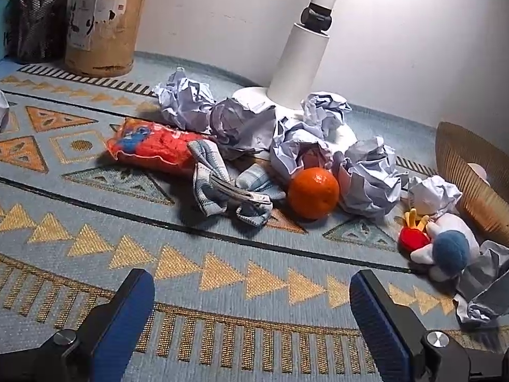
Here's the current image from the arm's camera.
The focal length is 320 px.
[request] If a label said the pen holder at x=103, y=12 is longer than the orange at x=314, y=188, would the label be inaccurate?
[reply] no
[request] Ignoring the half of the frame that the pen holder at x=103, y=12 is in, which half remains to look at, left or right?
[reply] right
[request] Sweeping sideways from the photo's centre, which direction gets you to the pen holder at x=103, y=12 before you hit the edge, right or left?
[reply] left
